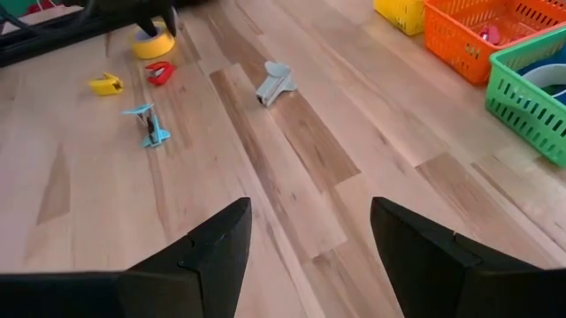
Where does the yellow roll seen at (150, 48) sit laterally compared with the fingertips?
It comes to 21.6 cm left.
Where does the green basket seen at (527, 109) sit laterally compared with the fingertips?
It comes to 19.5 cm right.
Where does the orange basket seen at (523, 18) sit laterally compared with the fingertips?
It comes to 28.3 cm right.
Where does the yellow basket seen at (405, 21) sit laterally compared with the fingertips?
It comes to 13.9 cm right.
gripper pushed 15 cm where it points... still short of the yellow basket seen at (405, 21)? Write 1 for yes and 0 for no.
1
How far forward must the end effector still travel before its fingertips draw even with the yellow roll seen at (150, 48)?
I'd say 35.2 cm.
